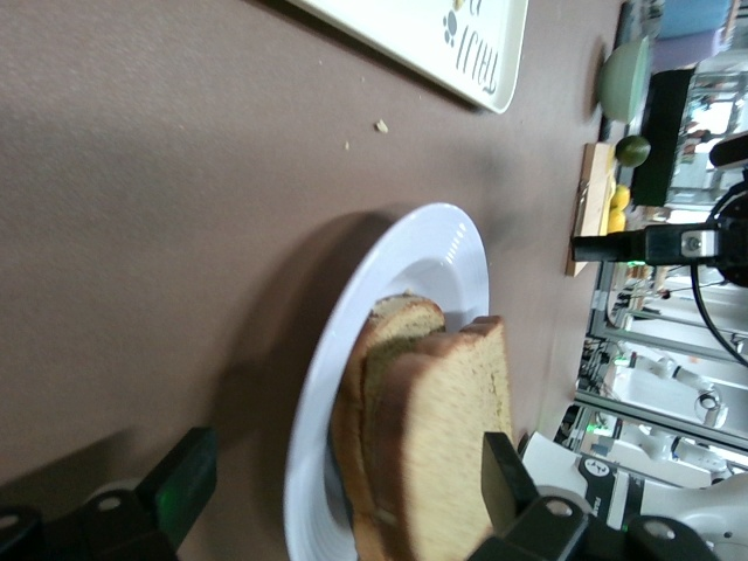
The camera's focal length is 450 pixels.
Vertical direction in the photo, the plate at (429, 256) to the slice at (445, 390): down.
Looking at the bread at (401, 320), you'd find the gripper off to the left in this shot.
Relative to the slice at (445, 390), the gripper is on the left.
